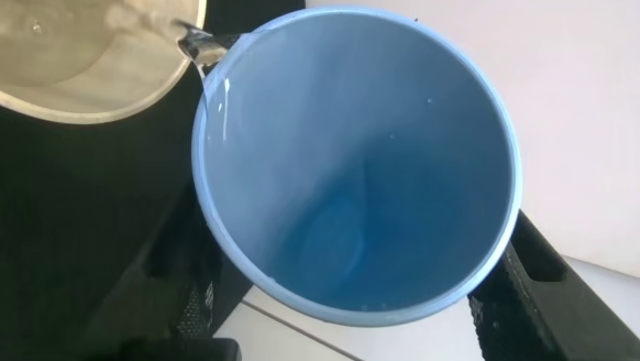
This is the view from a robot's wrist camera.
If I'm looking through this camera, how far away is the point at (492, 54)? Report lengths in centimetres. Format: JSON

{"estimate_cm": 32.7}

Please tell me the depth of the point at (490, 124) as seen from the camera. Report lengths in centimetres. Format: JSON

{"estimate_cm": 8.7}

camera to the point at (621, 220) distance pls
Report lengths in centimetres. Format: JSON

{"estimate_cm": 37.7}

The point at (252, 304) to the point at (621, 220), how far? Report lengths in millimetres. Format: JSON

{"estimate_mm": 397}

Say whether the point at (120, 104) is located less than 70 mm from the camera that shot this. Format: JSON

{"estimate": false}

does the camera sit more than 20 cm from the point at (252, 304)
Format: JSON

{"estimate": true}

